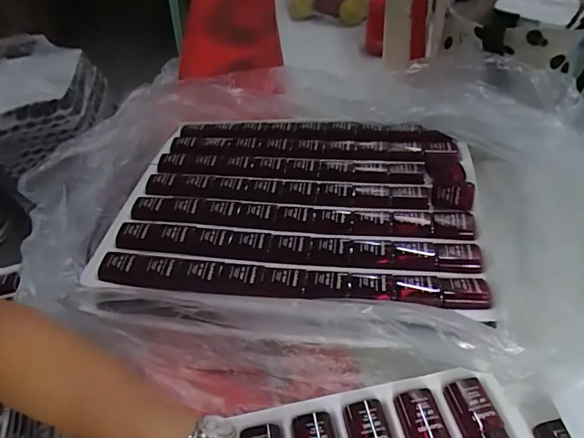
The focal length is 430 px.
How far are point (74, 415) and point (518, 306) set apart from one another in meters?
0.348

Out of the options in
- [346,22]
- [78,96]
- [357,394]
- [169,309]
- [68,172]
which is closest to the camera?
[357,394]

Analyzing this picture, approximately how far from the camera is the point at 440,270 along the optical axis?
0.408 metres

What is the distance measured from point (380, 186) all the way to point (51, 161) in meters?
0.462

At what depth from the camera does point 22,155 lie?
4.873 ft

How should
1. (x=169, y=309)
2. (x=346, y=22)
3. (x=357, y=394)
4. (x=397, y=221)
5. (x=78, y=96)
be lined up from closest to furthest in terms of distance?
(x=357, y=394), (x=169, y=309), (x=397, y=221), (x=346, y=22), (x=78, y=96)

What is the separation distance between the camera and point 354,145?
562mm

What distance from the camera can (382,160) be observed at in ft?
1.756

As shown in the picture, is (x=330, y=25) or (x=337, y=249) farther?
(x=330, y=25)

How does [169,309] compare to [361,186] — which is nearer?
[169,309]

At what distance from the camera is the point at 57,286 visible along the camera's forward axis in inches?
18.02

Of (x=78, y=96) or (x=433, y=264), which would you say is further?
(x=78, y=96)

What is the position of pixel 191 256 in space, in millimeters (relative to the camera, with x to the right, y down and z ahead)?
(-101, 37, 439)

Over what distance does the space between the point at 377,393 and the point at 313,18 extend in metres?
0.954

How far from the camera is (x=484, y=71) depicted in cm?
45.1

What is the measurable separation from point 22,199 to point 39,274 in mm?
1285

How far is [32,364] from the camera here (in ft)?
0.983

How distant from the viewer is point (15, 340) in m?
0.303

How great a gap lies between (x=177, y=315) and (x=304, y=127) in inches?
12.93

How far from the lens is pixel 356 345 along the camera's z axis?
38.1 centimetres

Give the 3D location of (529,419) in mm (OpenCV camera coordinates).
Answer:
(197, 166, 354)

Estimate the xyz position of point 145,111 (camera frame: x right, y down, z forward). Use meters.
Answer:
(-0.223, -0.163, 0.668)

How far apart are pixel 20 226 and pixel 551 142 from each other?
1752 millimetres
